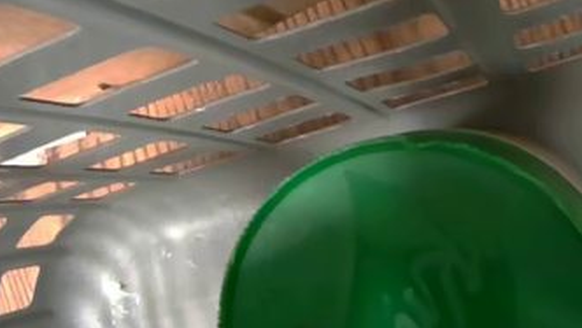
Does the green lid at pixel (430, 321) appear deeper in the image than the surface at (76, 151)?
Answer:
no
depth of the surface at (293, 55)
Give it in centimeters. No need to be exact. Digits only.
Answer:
10
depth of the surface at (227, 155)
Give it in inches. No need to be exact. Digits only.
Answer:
7
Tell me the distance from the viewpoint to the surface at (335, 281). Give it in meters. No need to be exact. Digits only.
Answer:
0.09
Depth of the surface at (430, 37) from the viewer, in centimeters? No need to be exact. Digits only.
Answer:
10
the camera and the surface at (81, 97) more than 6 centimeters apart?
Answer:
yes
